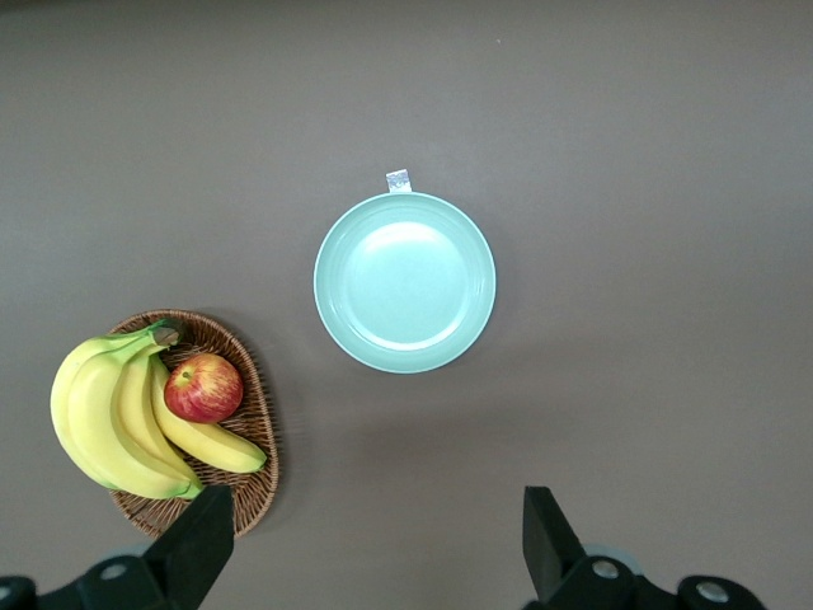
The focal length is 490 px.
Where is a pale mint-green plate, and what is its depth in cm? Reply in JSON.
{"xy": [404, 276], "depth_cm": 55.1}
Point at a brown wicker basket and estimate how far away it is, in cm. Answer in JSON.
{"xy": [252, 489], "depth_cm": 57.0}
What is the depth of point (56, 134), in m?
0.554
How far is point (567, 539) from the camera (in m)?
0.117
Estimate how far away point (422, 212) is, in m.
0.538
